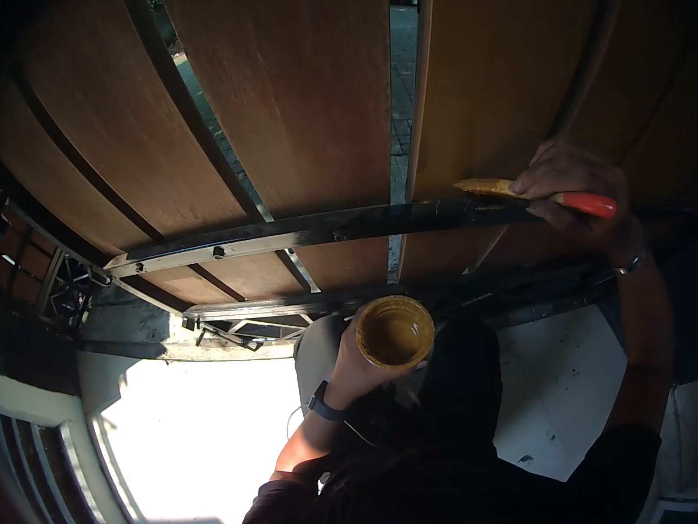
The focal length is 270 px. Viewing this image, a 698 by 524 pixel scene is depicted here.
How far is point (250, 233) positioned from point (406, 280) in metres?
0.32

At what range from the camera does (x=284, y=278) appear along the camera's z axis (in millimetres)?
458

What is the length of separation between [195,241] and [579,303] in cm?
129.9

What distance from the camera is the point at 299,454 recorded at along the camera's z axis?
0.33m

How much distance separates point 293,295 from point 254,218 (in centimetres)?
26.8

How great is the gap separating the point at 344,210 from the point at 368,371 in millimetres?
195

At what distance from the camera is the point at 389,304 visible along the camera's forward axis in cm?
32.5

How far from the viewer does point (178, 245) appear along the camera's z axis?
0.31 metres

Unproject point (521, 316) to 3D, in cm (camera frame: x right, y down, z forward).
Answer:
(64.3, 20.2, 83.8)

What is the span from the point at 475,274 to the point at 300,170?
43.5 cm

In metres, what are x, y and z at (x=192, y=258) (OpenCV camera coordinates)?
(-0.215, -0.006, 0.325)

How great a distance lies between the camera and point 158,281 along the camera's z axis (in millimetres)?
420

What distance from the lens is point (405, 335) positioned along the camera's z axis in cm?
34.7

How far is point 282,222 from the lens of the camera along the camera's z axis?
1.001ft

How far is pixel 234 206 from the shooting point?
27.6cm

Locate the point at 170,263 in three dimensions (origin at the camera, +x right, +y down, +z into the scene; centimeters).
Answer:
(-25.9, 0.1, 32.7)

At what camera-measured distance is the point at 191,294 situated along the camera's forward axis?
0.49m
